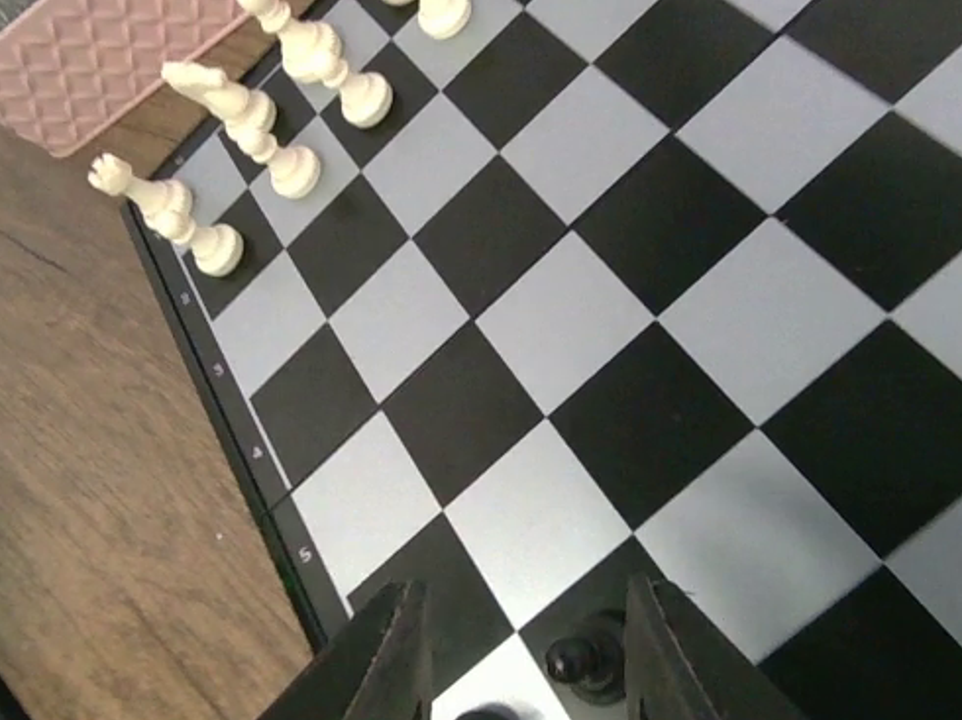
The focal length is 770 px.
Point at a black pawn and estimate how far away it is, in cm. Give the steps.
Pixel: (582, 662)
Opposite edges: (585, 620), (585, 701)
Size in the image = 701 - 620 = 81 px
Physical size ~ 1.5 cm
Distance = focal length * physical size / size in the image = 770 * 1.5 / 81 = 14.3 cm
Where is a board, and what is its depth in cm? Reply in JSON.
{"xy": [721, 275], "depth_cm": 15.8}
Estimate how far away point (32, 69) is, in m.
0.285
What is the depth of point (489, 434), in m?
0.171
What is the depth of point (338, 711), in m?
0.064
